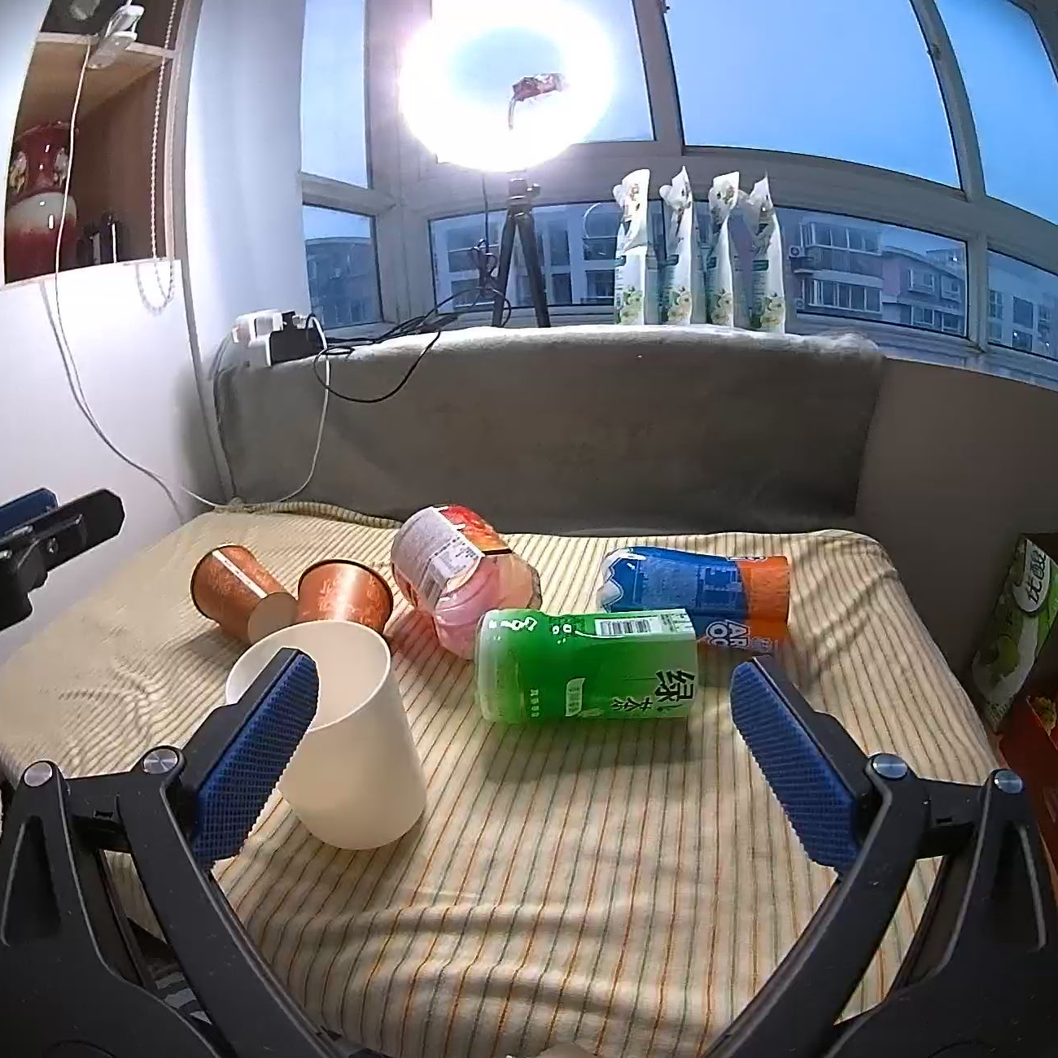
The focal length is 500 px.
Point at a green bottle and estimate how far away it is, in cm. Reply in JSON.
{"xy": [542, 666], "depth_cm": 24.6}
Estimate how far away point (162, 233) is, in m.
0.52
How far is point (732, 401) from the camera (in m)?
0.46
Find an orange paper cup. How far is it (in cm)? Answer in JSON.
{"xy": [234, 589], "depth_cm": 33.6}
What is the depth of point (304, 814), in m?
0.18
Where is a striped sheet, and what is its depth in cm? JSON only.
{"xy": [605, 887], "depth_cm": 17.2}
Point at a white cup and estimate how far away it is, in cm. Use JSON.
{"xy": [352, 780], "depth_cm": 17.2}
